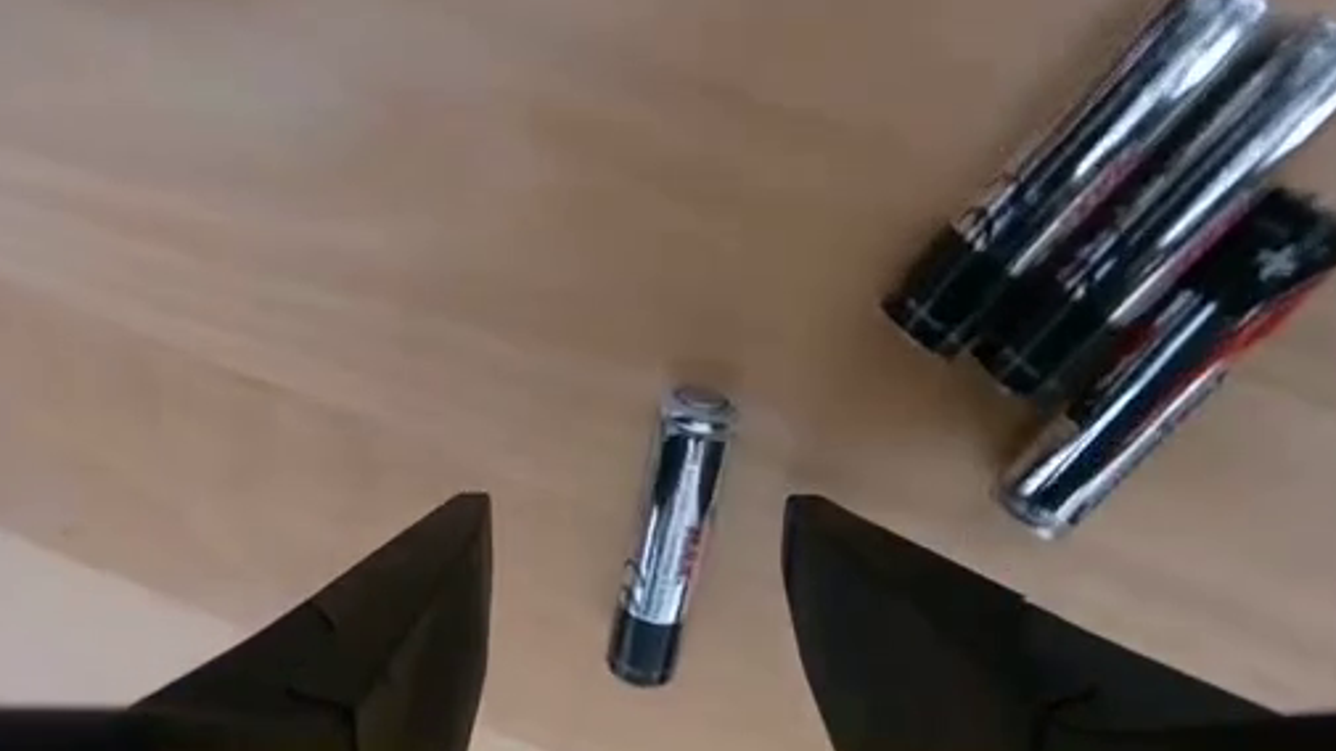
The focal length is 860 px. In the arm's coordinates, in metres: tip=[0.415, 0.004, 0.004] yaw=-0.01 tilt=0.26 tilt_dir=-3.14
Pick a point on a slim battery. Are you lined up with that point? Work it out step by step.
Slim battery: pixel (1292, 239)
Spot straight below the gripper: (658, 524)
Offset right in the image ~ 0.062 m
Offset up in the image ~ 0.039 m
Image right, in the arm's axes = (cos(yaw), sin(yaw)) = (cos(-0.01), sin(-0.01)) = (1.000, -0.010)
Image up, in the arm's axes = (-sin(yaw), cos(yaw)) = (0.010, 1.000)
Move = offset right * image right + offset up * image up = 0.062 * (1.000, -0.010) + 0.039 * (0.010, 1.000) = (0.062, 0.038) m
Goal = tip + move = (0.415, 0.004) + (0.062, 0.038) = (0.477, 0.042) m
Distance to move = sqrt(0.062**2 + 0.038**2) = 0.073 m
Lined up (within 0.02 m)? 0.073 >= 0.02, so no
